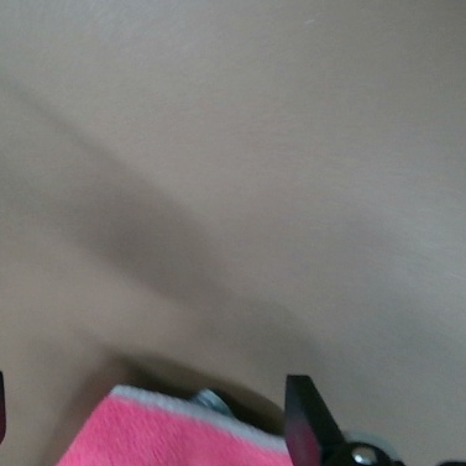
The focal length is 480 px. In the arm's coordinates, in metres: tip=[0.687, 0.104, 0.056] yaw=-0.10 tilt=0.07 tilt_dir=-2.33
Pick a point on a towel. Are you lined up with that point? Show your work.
Towel: at (148, 448)
Where the gripper would land: (161, 316)
Error right in the image ≈ -0.004 m
Error up in the image ≈ -0.045 m
Image right, in the arm's axes = (cos(yaw), sin(yaw)) = (cos(-0.10), sin(-0.10)) = (0.995, -0.100)
Image up, in the arm's axes = (-sin(yaw), cos(yaw)) = (0.100, 0.995)
Move = error right * image right + error up * image up = -0.004 * (0.995, -0.100) + (-0.045) * (0.100, 0.995) = (-0.008, -0.044) m
Target = tip + move = (0.687, 0.104) + (-0.008, -0.044) = (0.679, 0.060) m
Length of the move = sqrt((-0.008)^2 + (-0.044)^2) = 0.045 m
Lined up (within 0.02 m)? 0.045 >= 0.02, so no
